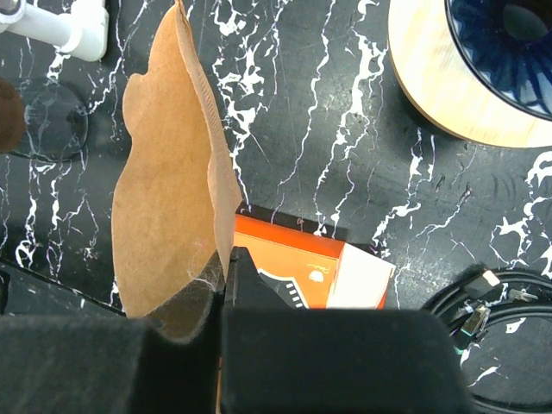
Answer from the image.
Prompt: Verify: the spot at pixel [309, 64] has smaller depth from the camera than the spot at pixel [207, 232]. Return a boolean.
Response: false

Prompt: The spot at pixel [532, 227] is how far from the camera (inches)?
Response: 12.1 inches

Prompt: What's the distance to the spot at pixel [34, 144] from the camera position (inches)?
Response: 13.4 inches

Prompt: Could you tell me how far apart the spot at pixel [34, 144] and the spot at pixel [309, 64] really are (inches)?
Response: 10.5 inches

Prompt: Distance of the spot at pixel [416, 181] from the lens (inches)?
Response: 12.7 inches

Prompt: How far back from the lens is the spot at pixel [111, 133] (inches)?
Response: 15.1 inches

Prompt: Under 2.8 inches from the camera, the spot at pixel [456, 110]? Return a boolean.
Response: false

